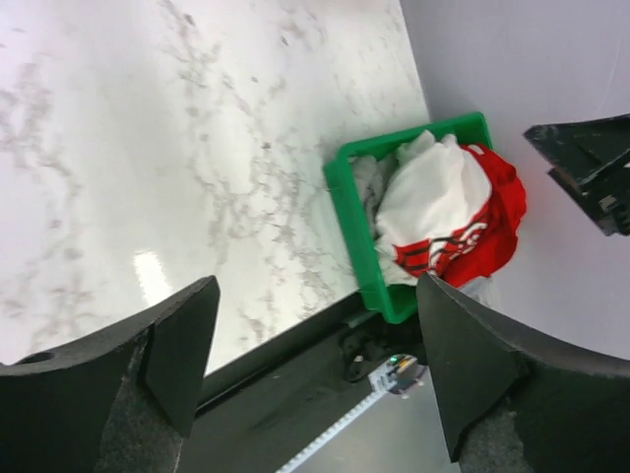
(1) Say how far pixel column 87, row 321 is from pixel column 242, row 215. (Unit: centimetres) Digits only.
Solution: 19.3
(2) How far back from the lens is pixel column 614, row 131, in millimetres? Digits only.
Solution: 297
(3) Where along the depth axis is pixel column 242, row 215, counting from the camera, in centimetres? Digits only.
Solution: 46.0
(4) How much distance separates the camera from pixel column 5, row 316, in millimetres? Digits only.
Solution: 321
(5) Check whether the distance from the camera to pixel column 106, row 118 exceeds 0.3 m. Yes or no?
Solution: yes
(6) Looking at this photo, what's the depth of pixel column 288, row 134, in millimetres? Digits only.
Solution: 509
